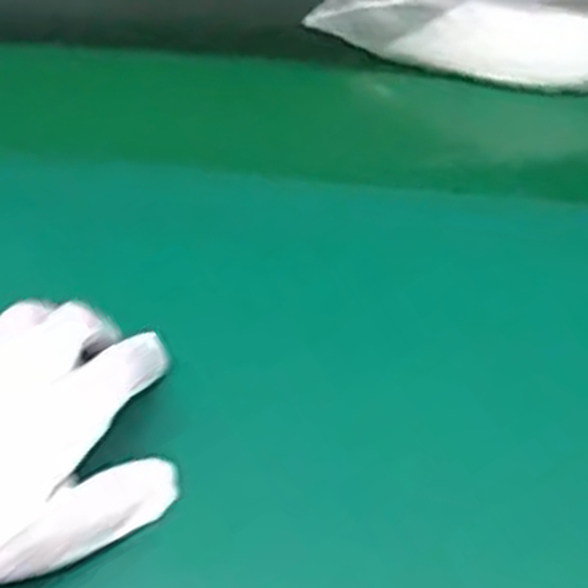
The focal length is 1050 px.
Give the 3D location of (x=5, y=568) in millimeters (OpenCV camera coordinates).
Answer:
(-105, 100, 379)

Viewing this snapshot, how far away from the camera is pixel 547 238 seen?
560mm

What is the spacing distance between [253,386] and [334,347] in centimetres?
5.1

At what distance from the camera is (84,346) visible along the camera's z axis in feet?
1.427

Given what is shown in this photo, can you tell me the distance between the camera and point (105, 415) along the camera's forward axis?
0.424m

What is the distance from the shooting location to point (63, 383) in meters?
0.424

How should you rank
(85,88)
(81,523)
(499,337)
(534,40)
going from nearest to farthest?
(81,523), (499,337), (534,40), (85,88)

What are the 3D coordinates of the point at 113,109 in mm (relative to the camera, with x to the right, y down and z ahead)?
(-129, -132, 748)

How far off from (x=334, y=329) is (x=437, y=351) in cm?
5.7

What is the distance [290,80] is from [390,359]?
0.864 feet

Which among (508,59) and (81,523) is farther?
(508,59)

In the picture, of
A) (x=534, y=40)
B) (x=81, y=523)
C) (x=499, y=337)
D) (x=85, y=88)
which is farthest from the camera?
(x=85, y=88)

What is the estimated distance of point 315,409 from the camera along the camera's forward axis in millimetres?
581

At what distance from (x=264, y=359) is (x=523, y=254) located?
0.151 metres

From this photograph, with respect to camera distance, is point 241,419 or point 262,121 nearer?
point 241,419

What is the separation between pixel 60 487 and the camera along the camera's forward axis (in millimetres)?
398

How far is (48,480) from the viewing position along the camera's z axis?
0.397 meters

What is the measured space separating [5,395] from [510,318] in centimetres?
27.1

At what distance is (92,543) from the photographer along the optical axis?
0.403 metres

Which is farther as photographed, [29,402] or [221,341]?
[221,341]

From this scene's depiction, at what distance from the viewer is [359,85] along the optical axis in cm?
73.8

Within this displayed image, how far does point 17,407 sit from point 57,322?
44mm

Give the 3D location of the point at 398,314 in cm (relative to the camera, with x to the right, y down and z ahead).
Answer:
(5.6, 1.1, 57.7)
